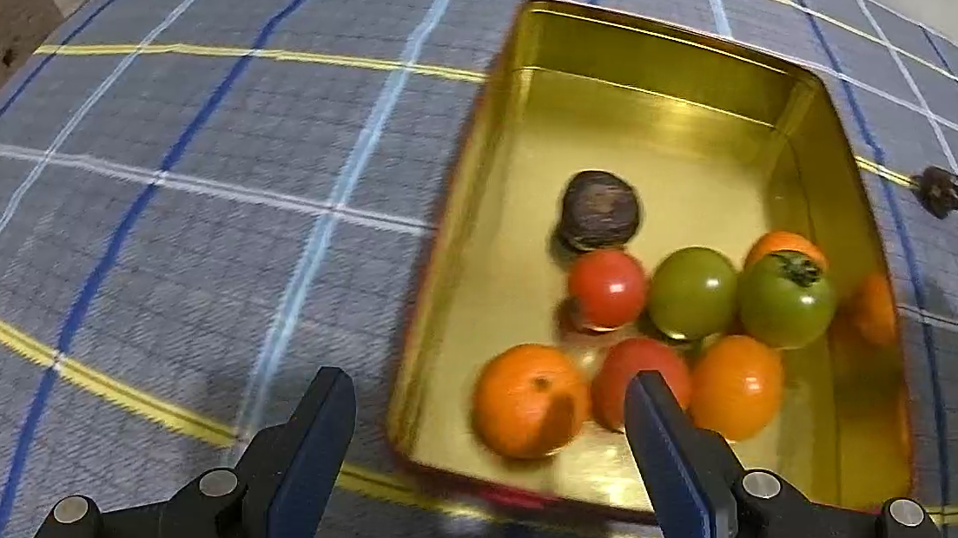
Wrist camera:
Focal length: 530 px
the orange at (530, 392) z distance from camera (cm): 15.9
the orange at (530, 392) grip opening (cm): 3.7
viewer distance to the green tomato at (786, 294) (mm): 158
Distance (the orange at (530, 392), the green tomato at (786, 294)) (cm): 9.2
